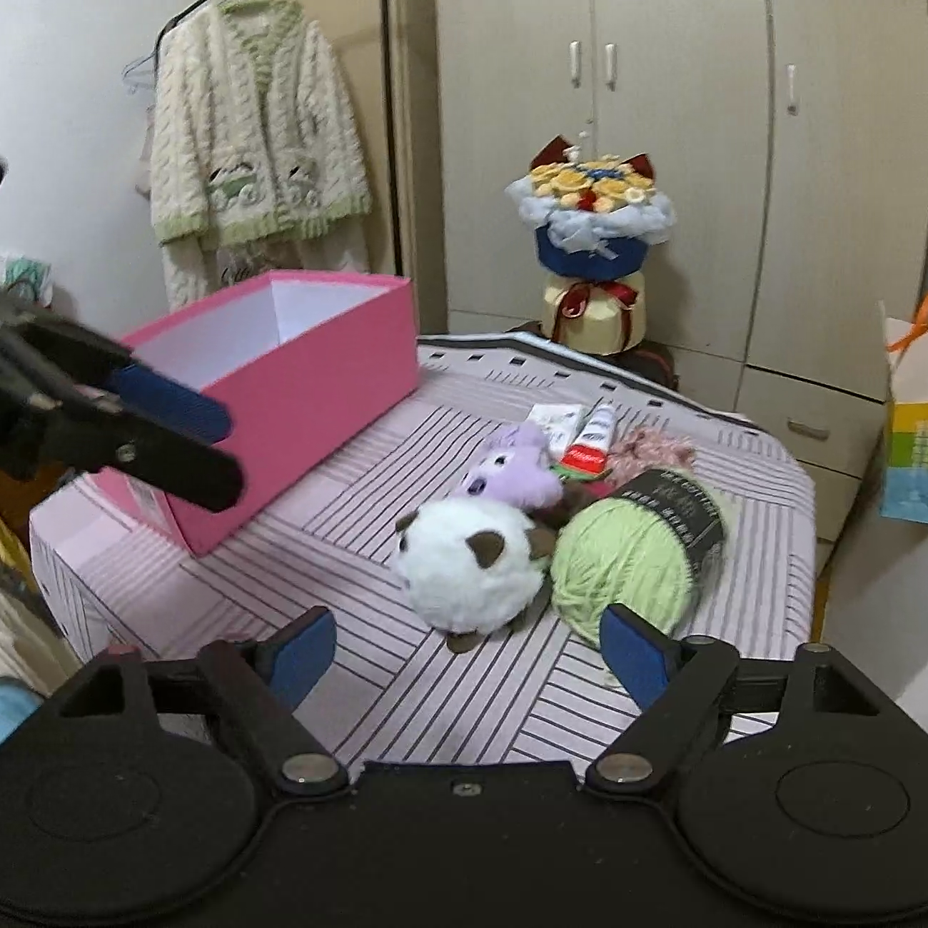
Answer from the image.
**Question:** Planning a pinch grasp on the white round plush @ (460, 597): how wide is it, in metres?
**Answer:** Roughly 0.078 metres.

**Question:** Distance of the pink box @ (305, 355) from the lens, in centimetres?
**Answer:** Roughly 37.7 centimetres.

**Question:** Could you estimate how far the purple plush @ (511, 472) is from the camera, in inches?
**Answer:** Roughly 12.9 inches.

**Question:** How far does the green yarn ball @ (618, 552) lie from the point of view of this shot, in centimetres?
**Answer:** Roughly 25.4 centimetres.

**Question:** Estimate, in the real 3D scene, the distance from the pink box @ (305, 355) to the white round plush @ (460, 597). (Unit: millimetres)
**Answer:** Roughly 226 millimetres.

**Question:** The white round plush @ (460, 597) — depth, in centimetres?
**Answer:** Roughly 26.3 centimetres.

